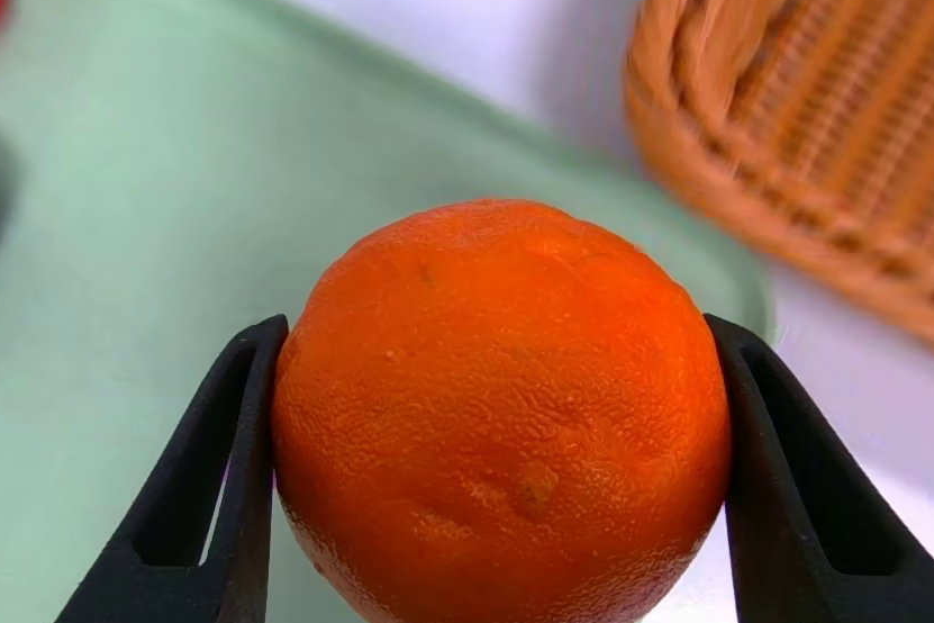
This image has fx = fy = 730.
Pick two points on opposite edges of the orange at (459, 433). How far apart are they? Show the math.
Actual size ≈ 6.2 cm
Opposite edges: (273, 433), (728, 433)
Size in pixels = 728 - 273 = 455 px
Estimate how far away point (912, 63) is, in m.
0.23
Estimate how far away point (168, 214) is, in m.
0.23
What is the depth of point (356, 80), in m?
0.23
